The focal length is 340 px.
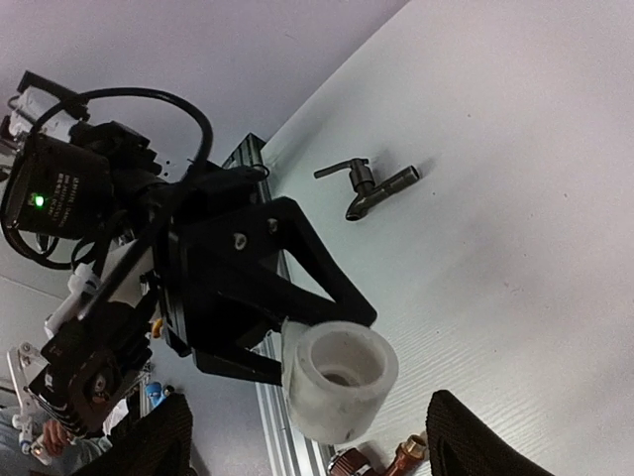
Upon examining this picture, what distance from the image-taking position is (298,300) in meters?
0.127

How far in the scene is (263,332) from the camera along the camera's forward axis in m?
0.185

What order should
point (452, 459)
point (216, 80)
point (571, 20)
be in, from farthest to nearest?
point (216, 80) > point (571, 20) > point (452, 459)

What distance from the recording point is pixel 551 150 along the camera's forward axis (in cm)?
27.3

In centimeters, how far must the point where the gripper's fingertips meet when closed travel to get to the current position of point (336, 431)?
1.4

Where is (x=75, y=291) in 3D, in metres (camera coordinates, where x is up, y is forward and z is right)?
(-0.021, 0.114, -0.093)

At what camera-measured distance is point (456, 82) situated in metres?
0.392

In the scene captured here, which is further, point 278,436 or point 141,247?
point 278,436

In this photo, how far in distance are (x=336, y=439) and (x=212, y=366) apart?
8.2cm

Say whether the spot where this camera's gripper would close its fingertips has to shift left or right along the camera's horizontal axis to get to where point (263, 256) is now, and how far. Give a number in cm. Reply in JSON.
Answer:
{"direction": "left", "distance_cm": 2.3}

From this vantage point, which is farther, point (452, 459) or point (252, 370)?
point (252, 370)

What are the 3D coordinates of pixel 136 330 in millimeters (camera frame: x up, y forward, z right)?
(-38, 125, -71)

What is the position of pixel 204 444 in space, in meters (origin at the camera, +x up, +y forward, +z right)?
(-0.351, 0.492, -0.179)

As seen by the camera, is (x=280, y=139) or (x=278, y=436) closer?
(x=278, y=436)

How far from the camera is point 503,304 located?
0.876 ft

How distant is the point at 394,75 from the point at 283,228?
0.441m

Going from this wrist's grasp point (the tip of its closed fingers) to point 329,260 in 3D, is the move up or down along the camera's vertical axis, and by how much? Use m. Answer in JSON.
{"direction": "up", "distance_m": 0.042}

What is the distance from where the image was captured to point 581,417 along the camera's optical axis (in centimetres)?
18.0

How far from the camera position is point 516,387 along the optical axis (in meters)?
0.231

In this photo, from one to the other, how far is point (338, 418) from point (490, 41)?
489mm

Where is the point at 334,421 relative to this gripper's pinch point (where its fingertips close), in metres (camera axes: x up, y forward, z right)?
(-0.006, 0.002, 0.005)

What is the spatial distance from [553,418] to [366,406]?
224mm

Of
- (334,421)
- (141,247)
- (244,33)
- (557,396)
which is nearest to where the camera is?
(334,421)

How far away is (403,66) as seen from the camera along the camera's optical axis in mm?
482

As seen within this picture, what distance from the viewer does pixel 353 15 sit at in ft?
1.834

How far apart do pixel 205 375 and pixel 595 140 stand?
656 mm

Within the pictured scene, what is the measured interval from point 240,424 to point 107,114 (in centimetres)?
64.0
